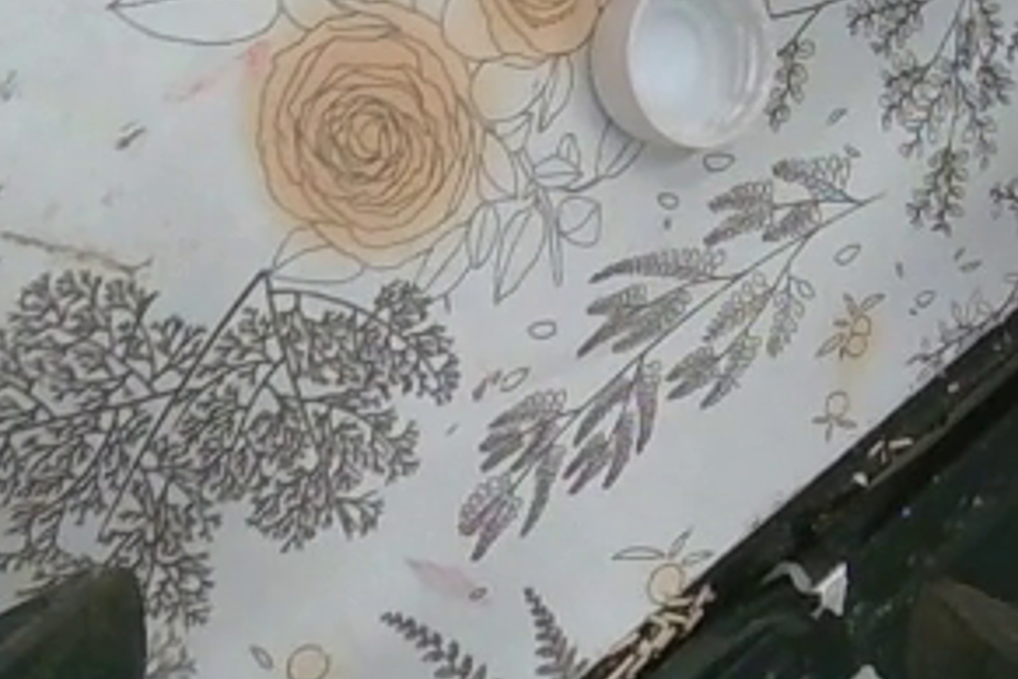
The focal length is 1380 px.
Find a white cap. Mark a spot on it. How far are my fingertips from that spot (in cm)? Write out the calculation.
Where the fingertips would meet: pixel (526, 613), depth ≈ 14.9 cm
White cap: pixel (680, 57), depth ≈ 23.9 cm
Forward = object depth − fingertip depth = 23.9 − 14.9 = 9.0 cm
Right of the fingertips ≈ 2.6 cm
Down from the fingertips ≈ -8.6 cm
Straight-line distance = √(forward² + right² + down²) = √(9.0² + 2.6² + (-8.6)²) = 12.7 cm
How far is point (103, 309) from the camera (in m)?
0.210
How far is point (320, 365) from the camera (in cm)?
22.8
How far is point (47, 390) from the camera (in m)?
0.208
